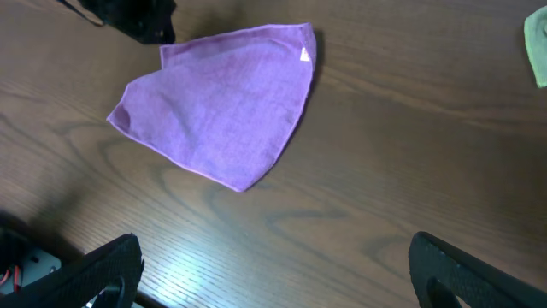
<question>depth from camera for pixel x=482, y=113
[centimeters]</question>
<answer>approx. 38.7 cm</answer>
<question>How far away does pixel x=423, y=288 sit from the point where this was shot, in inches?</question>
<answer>approx. 3.4 in</answer>
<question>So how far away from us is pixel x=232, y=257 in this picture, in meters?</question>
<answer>approx. 0.379 m</answer>
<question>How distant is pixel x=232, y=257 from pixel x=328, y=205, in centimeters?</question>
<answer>approx. 14.9 cm</answer>
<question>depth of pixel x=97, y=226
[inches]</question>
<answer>approx. 16.5 in</answer>
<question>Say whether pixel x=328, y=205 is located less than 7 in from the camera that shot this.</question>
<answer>no</answer>
